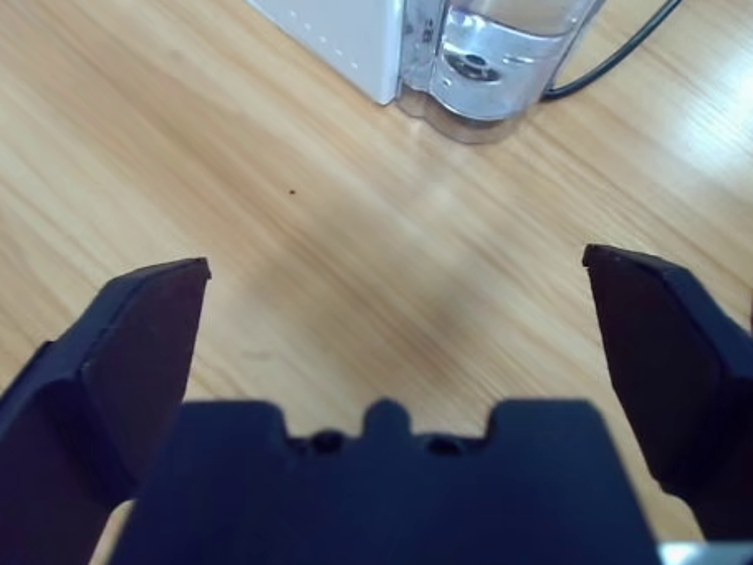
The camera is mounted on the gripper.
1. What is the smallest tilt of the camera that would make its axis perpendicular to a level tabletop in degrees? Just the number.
14
